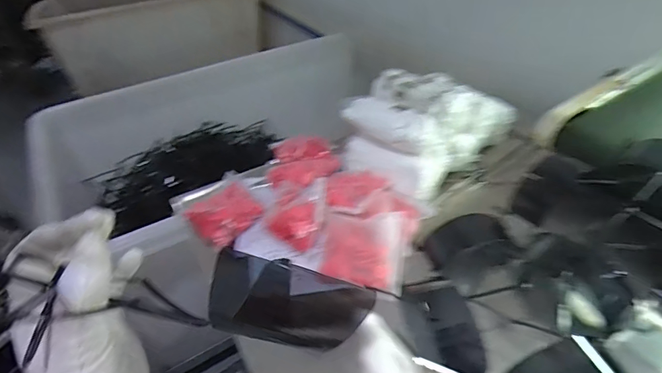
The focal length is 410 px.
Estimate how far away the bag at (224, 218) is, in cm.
75.5
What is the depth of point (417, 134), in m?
0.787
